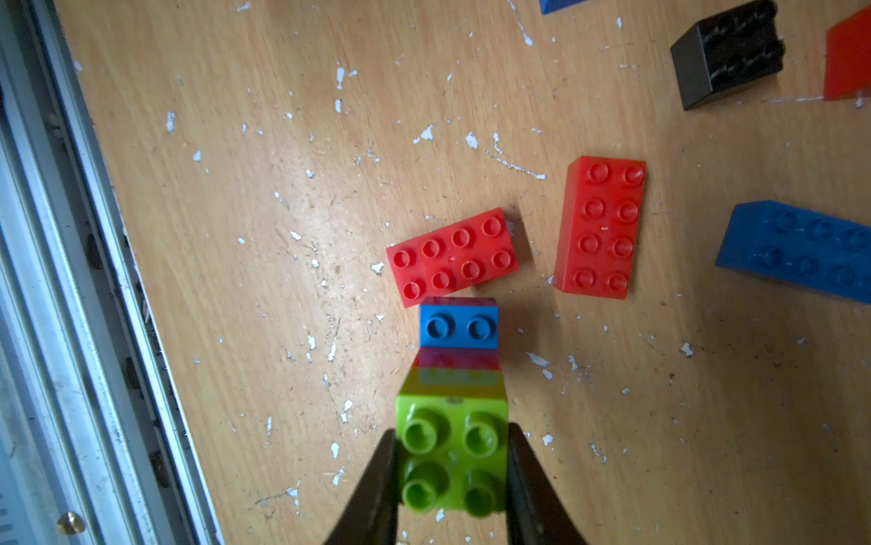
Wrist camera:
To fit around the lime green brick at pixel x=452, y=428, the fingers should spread 2.8 cm.
